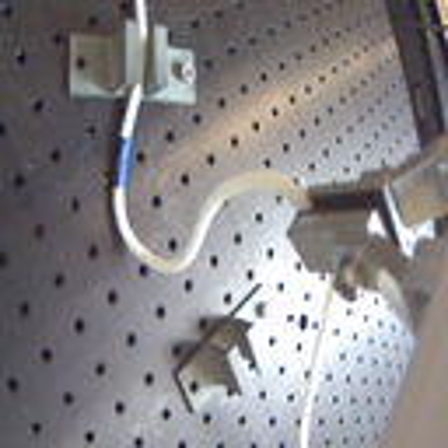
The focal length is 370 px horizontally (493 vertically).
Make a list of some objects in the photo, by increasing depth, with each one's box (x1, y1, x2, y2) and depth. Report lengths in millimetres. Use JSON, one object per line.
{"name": "metal bracket", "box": [70, 21, 196, 105], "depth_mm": 211}
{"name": "white cable", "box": [119, 84, 144, 140], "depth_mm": 220}
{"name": "metal bracket", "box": [175, 284, 262, 413], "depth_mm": 246}

